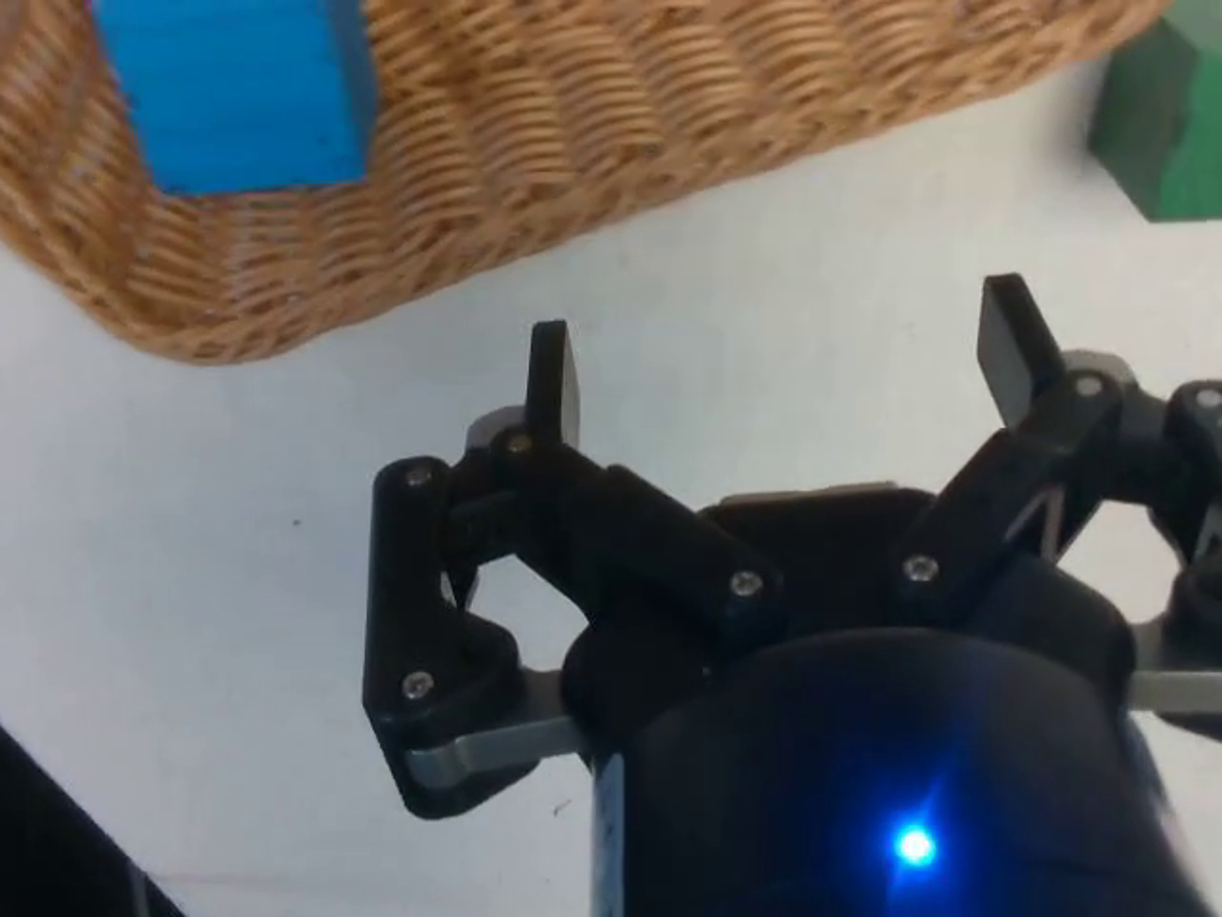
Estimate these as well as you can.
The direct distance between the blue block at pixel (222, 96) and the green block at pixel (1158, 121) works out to twenty-four centimetres.
